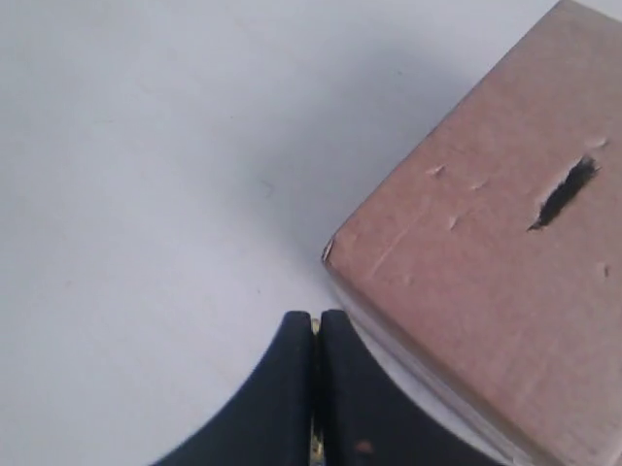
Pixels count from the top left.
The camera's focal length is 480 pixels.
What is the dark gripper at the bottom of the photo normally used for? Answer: Grasping and picking up objects
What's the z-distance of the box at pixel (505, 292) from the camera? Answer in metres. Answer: 0.195 meters
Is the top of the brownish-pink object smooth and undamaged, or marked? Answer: Marked and dented
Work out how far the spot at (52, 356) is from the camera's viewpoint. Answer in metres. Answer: 0.339 meters
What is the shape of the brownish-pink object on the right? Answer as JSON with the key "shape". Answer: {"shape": "rectangular block"}
